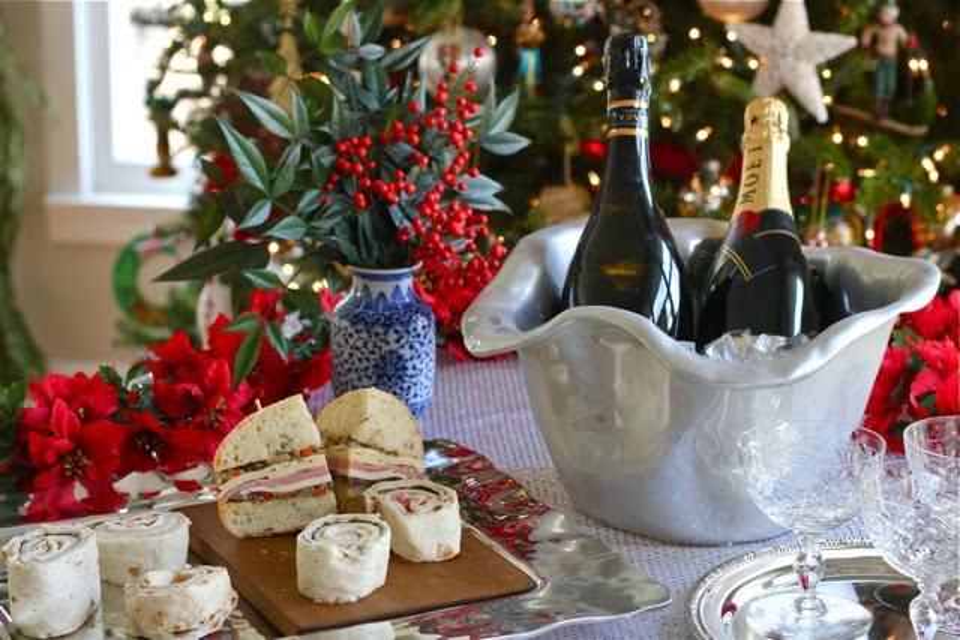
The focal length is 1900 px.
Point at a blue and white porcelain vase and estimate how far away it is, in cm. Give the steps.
Position in the image: (384, 337)
Edge pixels: (369, 269), (417, 417)
Size in pixels = sqrt((417 - 369)^2 + (417 - 269)^2) = 156 px
True size ≈ 11.8 cm
Depth = focal length * true size / size in pixels = 1900 * 11.8 / 156 = 143.7 cm
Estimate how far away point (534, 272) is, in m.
1.31
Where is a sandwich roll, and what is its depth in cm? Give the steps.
Position in the image: (417, 517)
Edge pixels: (374, 484), (459, 552)
Size in pixels = sqrt((459 - 374)^2 + (552 - 484)^2) = 109 px
True size ≈ 6.7 cm
Depth = focal length * true size / size in pixels = 1900 * 6.7 / 109 = 116.8 cm
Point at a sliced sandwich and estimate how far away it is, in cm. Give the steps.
Position in the image: (273, 472)
Edge pixels: (257, 535), (293, 396)
Size in pixels = sqrt((293 - 257)^2 + (535 - 396)^2) = 144 px
True size ≈ 9.3 cm
Depth = focal length * true size / size in pixels = 1900 * 9.3 / 144 = 122.7 cm
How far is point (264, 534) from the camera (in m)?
1.22
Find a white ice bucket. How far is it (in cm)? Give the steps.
Position in the image: (675, 394)
Edge pixels: (477, 354), (878, 367)
Size in pixels = sqrt((878 - 477)^2 + (367 - 354)^2) = 401 px
True size ≈ 25.0 cm
Depth = focal length * true size / size in pixels = 1900 * 25.0 / 401 = 118.5 cm
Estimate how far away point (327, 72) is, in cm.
142.7
